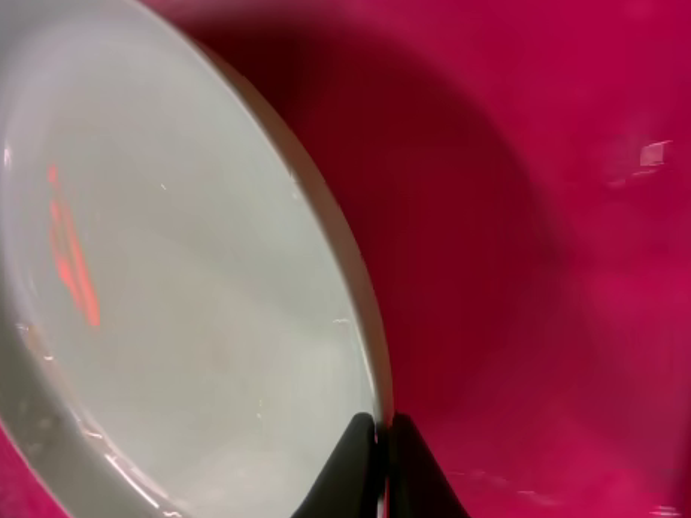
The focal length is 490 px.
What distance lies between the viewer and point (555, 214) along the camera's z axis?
0.113 m

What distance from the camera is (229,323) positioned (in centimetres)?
11.2

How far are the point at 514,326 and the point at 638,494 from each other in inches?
2.33

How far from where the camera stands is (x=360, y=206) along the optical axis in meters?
0.132

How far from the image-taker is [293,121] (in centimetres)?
13.2

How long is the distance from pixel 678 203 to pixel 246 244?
0.095 metres

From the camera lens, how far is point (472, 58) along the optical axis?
11.0 cm

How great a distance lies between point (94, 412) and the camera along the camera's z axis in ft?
0.495

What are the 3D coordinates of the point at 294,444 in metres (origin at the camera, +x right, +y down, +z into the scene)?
(-0.012, 0.043, 0.114)

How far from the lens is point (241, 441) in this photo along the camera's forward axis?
0.402 ft

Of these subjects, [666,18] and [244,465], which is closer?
[666,18]

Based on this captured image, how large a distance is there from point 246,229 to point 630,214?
0.283 feet

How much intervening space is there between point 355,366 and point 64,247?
0.090m

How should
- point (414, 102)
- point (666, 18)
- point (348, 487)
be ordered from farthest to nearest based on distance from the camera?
point (414, 102) → point (666, 18) → point (348, 487)

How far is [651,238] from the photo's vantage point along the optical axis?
0.106 metres

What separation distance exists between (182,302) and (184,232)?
0.059 ft

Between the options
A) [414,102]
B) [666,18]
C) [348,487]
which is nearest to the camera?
[348,487]

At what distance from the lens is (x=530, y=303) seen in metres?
0.122

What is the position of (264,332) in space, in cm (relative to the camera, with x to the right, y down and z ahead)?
(-1.7, 1.6, 10.8)

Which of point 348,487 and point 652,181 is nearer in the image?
point 348,487

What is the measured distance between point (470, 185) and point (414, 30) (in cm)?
3.9

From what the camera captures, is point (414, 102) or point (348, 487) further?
point (414, 102)

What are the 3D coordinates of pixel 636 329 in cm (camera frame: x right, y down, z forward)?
(7.2, 1.7, 11.4)
